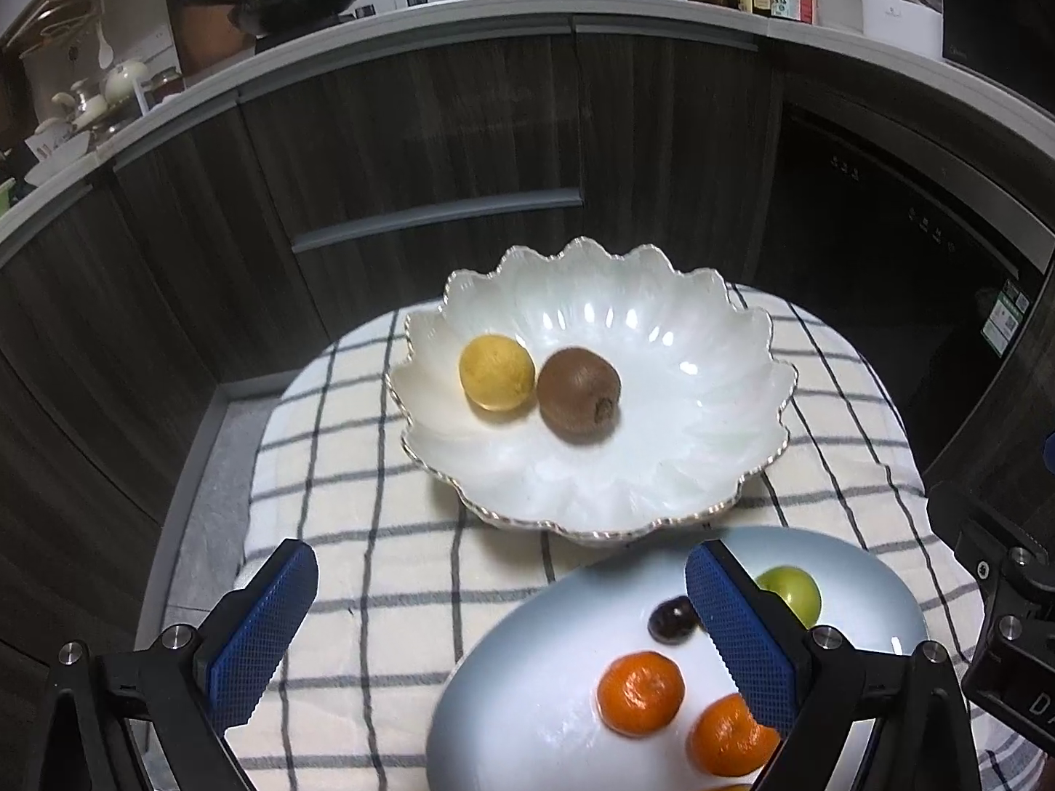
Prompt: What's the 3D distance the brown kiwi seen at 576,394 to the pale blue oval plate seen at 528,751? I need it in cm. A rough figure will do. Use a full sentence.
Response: The pale blue oval plate seen at 528,751 lies at a distance from the brown kiwi seen at 576,394 of about 23 cm.

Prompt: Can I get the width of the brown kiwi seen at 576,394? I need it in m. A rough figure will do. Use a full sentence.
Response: For the brown kiwi seen at 576,394, the width is 0.06 m.

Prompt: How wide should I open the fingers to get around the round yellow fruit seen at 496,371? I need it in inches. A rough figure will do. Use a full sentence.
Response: A grasp on the round yellow fruit seen at 496,371 requires a jaw opening of about 2 in.

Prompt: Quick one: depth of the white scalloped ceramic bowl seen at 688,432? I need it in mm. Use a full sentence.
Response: From where the picture was taken, the white scalloped ceramic bowl seen at 688,432 is about 318 mm away.

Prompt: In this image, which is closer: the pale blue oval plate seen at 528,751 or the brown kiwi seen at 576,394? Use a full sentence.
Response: The pale blue oval plate seen at 528,751 and the brown kiwi seen at 576,394 differ in depth, and the closer of them is the pale blue oval plate.

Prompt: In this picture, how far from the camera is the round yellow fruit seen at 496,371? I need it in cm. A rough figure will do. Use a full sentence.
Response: The round yellow fruit seen at 496,371 sits 32 cm from the camera.

